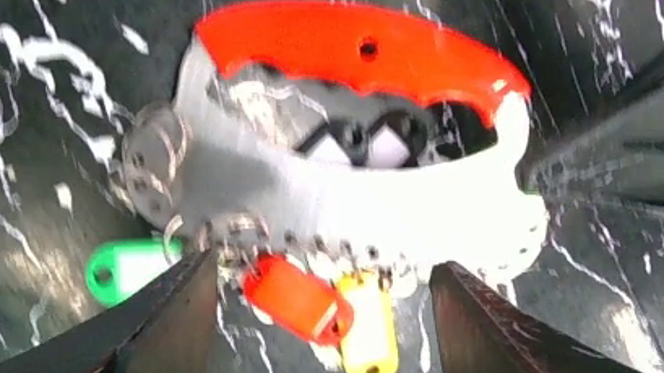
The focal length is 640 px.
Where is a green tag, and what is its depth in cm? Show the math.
Pixel: (124, 265)
Edges: (88, 288), (161, 240)
Size in the image = sqrt((161 - 88)^2 + (288 - 240)^2) = 87 px
True size ≈ 3.0 cm
Depth = focal length * true size / size in the image = 640 * 3.0 / 87 = 22.1 cm
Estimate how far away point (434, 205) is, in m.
0.227
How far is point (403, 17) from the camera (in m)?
0.219
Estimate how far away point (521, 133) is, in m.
0.228
